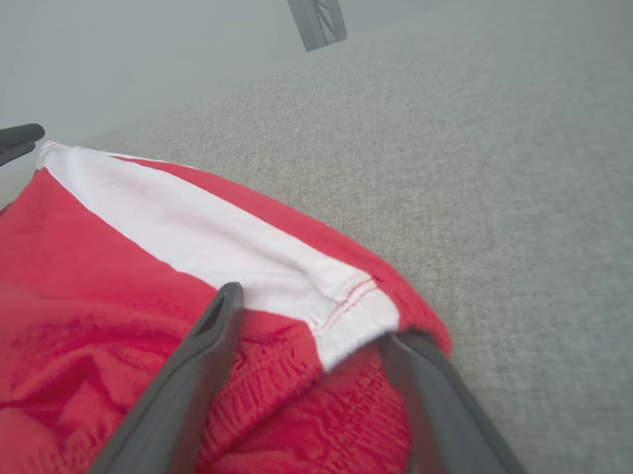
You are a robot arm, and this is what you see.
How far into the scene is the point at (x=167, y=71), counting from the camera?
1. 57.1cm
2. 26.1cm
1.
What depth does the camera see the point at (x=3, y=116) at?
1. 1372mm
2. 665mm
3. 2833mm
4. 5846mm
2.
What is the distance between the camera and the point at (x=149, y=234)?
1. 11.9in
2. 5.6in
2.
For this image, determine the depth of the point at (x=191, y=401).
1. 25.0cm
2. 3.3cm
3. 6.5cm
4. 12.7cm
3.
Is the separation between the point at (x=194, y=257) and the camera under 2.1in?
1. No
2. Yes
1.
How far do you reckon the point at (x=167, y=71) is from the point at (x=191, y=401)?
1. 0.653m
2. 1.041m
1.
